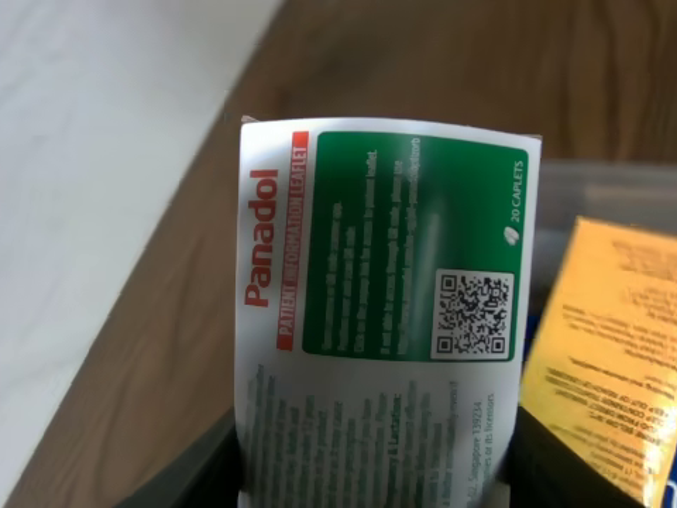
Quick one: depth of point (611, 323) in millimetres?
Around 117 mm
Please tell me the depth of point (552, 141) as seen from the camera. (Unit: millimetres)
Around 254 mm
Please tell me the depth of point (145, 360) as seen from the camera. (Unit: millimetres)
Around 356 mm
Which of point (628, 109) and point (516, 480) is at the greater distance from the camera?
Point (628, 109)
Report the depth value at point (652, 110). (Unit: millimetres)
Around 230 mm
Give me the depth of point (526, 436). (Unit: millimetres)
Around 72 mm
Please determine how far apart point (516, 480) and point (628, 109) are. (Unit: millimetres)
Around 245 mm
